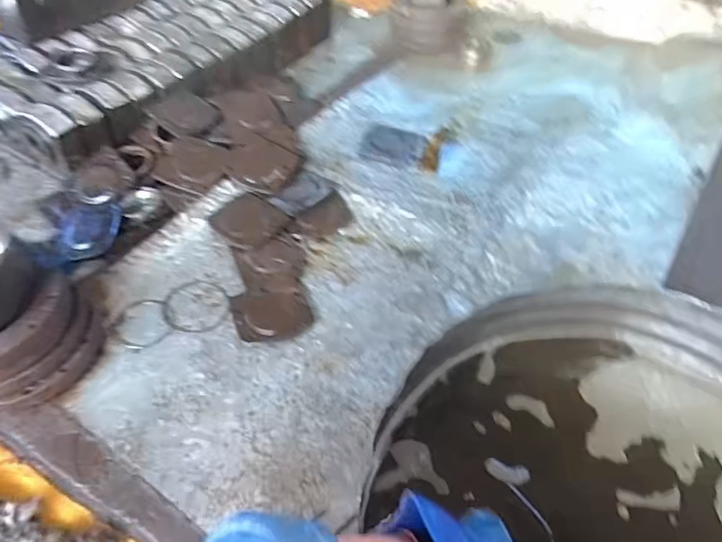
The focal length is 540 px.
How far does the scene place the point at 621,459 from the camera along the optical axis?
1.968 ft

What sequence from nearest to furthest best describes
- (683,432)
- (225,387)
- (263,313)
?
1. (683,432)
2. (225,387)
3. (263,313)

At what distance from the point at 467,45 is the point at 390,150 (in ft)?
2.049

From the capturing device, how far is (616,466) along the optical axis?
597mm

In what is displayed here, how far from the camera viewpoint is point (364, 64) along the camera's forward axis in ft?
5.700

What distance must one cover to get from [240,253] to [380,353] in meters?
0.375

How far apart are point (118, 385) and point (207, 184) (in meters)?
0.510

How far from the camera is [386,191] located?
1.291m

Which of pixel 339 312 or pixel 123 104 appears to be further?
pixel 123 104

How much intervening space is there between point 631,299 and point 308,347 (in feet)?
1.867

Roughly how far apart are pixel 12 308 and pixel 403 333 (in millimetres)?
664

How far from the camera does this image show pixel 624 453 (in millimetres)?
610

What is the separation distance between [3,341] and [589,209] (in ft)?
3.844

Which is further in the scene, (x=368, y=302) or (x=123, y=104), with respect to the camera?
(x=123, y=104)

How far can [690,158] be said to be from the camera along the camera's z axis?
130.3 cm

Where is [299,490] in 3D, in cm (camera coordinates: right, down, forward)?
(-9.5, 34.0, 83.6)

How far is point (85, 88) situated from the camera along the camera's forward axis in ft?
4.336

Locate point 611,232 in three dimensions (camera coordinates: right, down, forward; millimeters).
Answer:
(544, -84, 1169)

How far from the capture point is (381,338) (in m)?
1.027

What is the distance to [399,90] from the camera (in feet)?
5.296

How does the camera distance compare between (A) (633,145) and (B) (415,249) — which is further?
(A) (633,145)

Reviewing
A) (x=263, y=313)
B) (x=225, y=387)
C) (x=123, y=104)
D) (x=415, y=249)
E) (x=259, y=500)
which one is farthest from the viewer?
(x=123, y=104)

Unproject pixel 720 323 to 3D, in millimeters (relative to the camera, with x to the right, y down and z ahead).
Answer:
(416, 61, 623)
